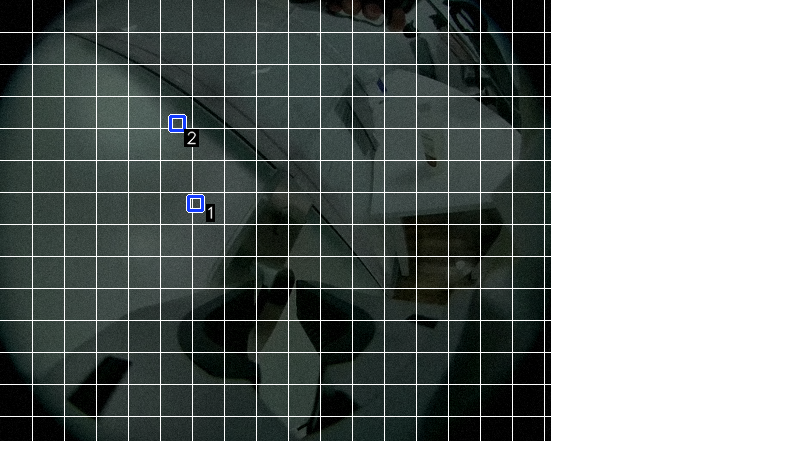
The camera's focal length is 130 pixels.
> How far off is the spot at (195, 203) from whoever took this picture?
137 mm
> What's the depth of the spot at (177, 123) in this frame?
122 mm
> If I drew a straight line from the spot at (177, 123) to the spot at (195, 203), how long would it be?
113 mm
